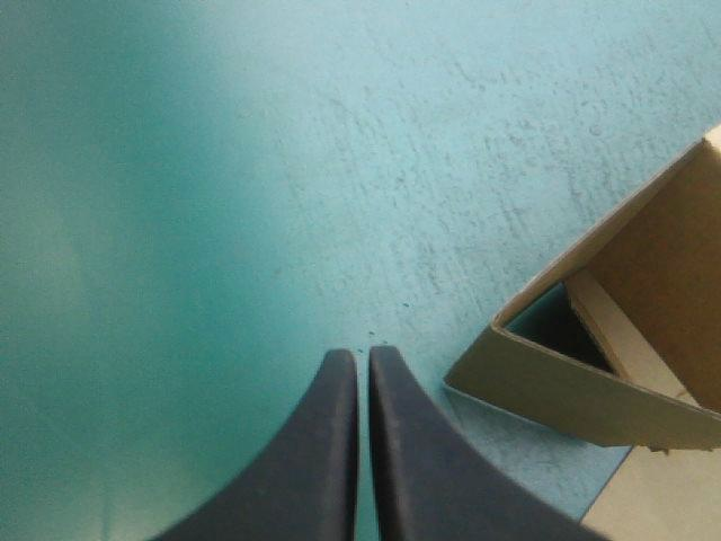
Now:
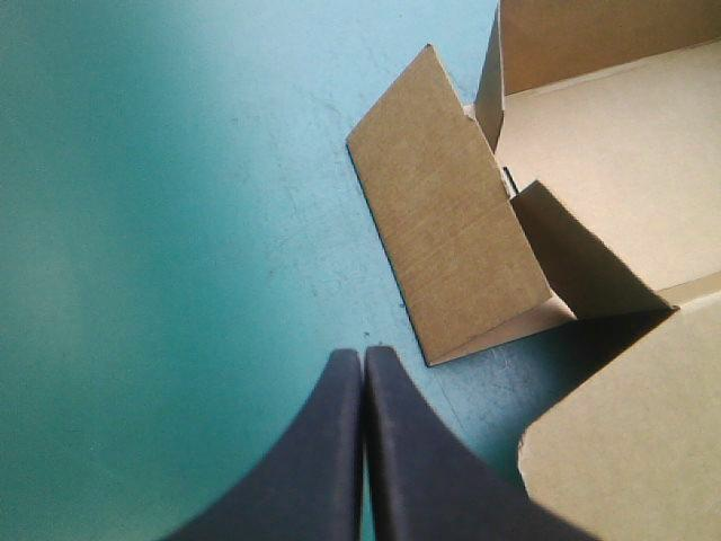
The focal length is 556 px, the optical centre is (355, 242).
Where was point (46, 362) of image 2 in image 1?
[56, 359]
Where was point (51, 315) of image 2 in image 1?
[60, 312]
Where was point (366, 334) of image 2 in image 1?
[371, 333]
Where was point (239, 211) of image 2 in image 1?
[244, 209]
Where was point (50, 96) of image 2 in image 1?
[54, 90]
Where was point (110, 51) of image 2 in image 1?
[114, 43]
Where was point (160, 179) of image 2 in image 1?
[165, 176]
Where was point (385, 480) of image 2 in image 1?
on the gripper
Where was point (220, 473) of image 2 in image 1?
[227, 470]
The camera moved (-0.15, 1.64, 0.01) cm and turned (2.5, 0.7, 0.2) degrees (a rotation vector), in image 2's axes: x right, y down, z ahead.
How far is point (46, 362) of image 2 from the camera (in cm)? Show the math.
In image 1: (56, 359)
Lens distortion: small
Without the rotation = (56, 359) rotated by (-2.5, -0.7, -0.2) degrees = (44, 387)
Parallax in y = 387 - 362 = 25 px
Pixels from centre = 387 - 242 = 145 px
Depth = (focal length * move down - pixels from centre * move ahead) / parallax = (556 * 1.64 - 145 * 0.01) / 25 = (911.84 - 1.45) / 25 = 910.39 / 25 = 36.4 cm
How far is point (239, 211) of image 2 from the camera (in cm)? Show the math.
In image 1: (244, 209)
Lens distortion: small
Without the rotation = (244, 209) rotated by (-2.5, -0.7, -0.2) degrees = (237, 234)
Parallax in y = 234 - 211 = 23 px
Pixels from centre = 234 - 242 = -8 px
Depth = (focal length * move down - pixels from centre * move ahead) / parallax = (556 * 1.64 - (-8) * 0.01) / 23 = (911.84 - (-0.08)) / 23 = 911.92 / 23 = 39.6 cm
